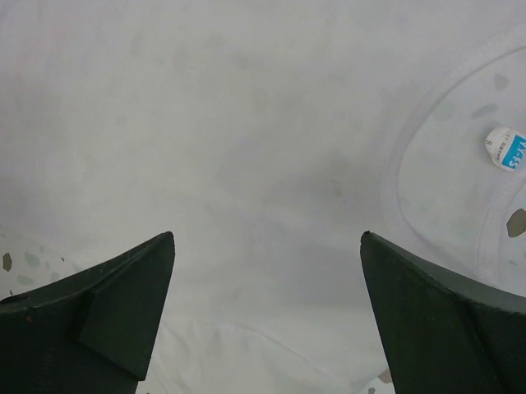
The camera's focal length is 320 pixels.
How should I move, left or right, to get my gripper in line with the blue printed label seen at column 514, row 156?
It's right for the blue printed label seen at column 514, row 156.
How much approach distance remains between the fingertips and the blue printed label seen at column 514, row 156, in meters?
Around 0.080 m to go.
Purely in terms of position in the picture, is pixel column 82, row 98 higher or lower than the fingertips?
Pixel column 82, row 98 is higher in the picture.
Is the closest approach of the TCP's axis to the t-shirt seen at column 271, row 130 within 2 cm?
No
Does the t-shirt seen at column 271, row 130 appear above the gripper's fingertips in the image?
Yes.
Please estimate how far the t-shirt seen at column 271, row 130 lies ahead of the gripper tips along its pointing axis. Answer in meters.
Approximately 0.120 m.
